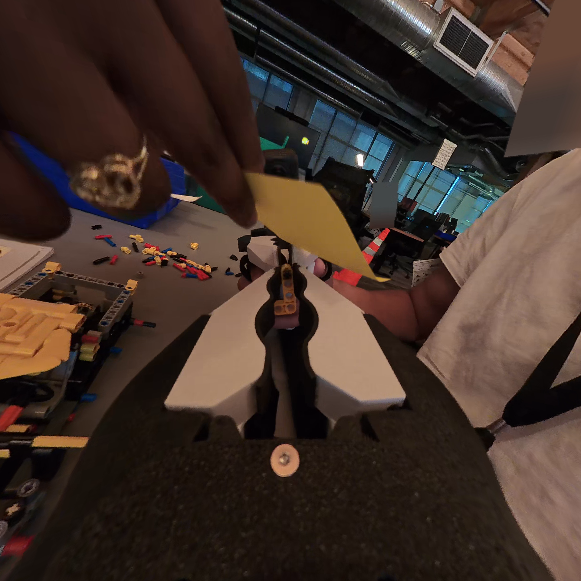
Q: Estimate the camera's range to the spot at pixel <395, 58>. Answer in centimetres.
A: 422.2
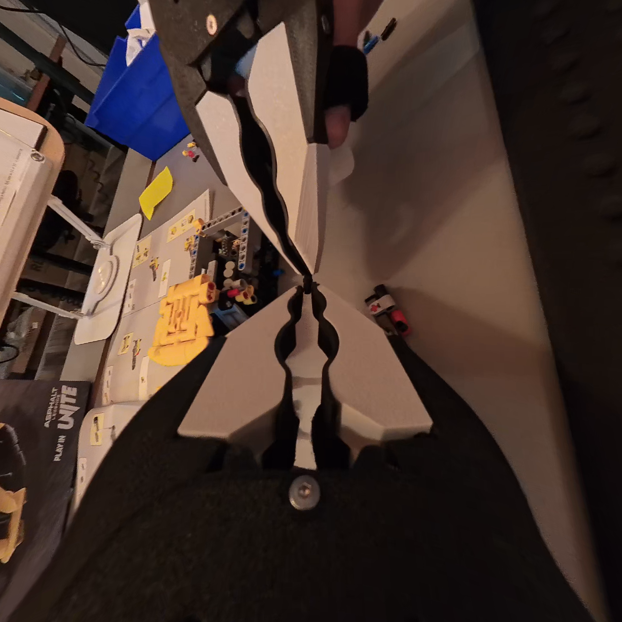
Q: Estimate the camera's range to the spot at pixel <560, 448>. Answer in centimetres.
A: 11.2
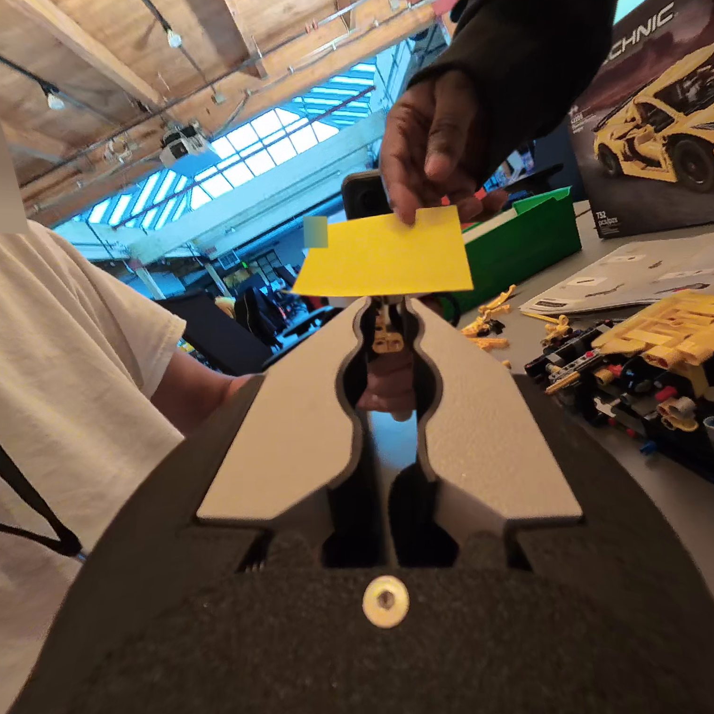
Q: Estimate the camera's range to the spot at pixel <506, 82>. Answer in centimetres.
A: 23.7
